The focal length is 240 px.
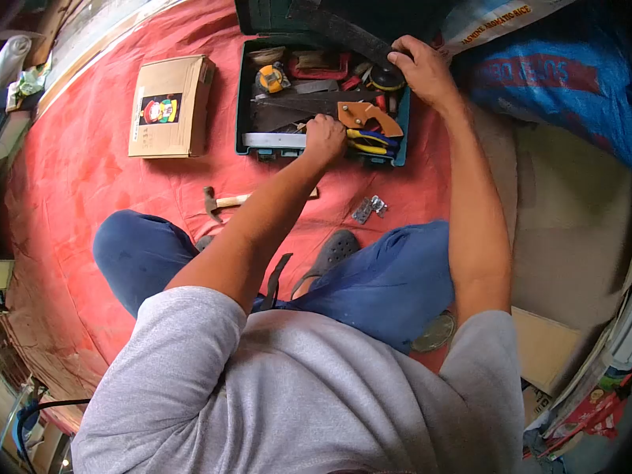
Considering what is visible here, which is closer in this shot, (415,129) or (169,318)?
(169,318)

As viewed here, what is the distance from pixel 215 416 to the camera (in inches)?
5.17

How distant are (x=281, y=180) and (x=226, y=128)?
355 mm

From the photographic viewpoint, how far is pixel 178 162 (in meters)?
0.563

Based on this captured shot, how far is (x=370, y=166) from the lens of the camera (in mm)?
620

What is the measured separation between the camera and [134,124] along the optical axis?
0.454 m

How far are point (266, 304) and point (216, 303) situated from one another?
0.227 m

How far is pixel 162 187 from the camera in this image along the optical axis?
0.575m

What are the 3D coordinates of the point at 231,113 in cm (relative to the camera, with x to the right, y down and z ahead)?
(-21.6, -32.1, 54.7)

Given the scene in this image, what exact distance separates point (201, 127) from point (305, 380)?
0.612 metres

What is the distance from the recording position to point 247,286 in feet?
0.791

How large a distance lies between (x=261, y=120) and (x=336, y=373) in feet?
1.846

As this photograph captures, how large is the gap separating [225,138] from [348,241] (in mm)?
428

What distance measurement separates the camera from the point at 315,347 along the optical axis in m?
0.265

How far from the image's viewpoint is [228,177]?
0.607m

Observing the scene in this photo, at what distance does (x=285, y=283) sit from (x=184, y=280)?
1.720 feet

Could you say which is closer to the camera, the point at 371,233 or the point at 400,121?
the point at 400,121

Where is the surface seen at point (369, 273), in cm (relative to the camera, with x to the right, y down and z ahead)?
(9.2, 6.2, 40.9)

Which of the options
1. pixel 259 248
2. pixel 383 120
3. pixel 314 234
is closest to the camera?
pixel 259 248

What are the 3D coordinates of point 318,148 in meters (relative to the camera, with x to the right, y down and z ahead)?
(0.006, -0.160, 0.424)

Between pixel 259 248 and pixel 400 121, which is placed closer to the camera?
pixel 259 248

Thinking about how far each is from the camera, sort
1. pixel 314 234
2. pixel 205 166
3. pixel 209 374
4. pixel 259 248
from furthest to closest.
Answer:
pixel 314 234 → pixel 205 166 → pixel 259 248 → pixel 209 374

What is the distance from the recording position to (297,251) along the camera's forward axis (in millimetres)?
695
